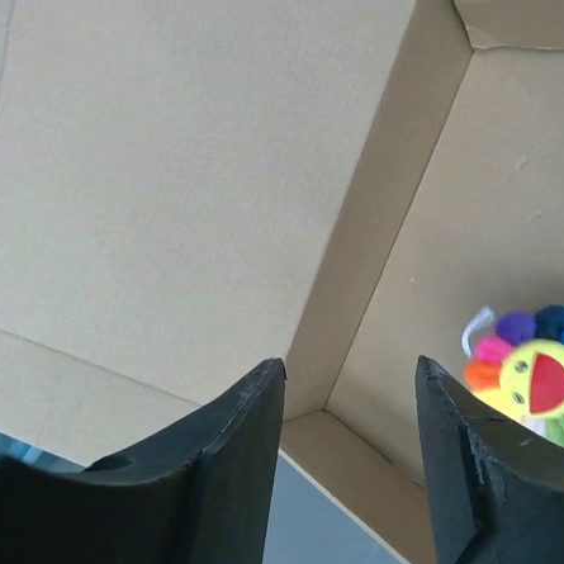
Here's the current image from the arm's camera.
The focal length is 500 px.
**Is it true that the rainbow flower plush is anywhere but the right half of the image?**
no

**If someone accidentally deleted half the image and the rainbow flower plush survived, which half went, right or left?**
left

